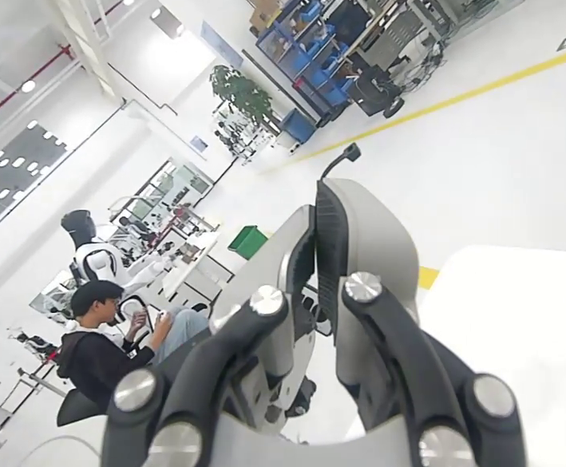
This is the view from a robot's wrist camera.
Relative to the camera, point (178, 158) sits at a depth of 682.2 centimeters.
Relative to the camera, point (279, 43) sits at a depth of 489.3 centimeters.
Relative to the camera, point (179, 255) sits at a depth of 282.7 centimeters.
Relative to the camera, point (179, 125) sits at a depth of 672.0 centimeters.
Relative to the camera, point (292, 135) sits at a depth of 566.5 centimeters.
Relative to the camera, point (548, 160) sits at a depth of 142.8 centimeters.
